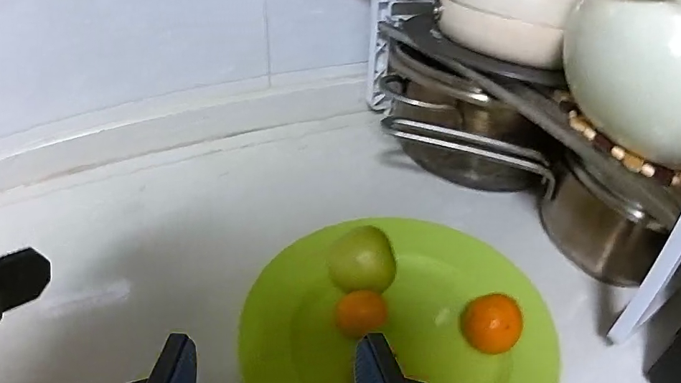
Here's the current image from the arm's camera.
Splitting the image down the middle, would the left piece hold more or less of the small orange fruit at 490,319 than the right piece? Answer: Less
To switch this shot from landscape to portrait, suppose you rotate it a quarter turn to the left, counterclockwise. Would the green fruit at 362,261 then sit above or below the small orange fruit at 490,319? Answer: Below
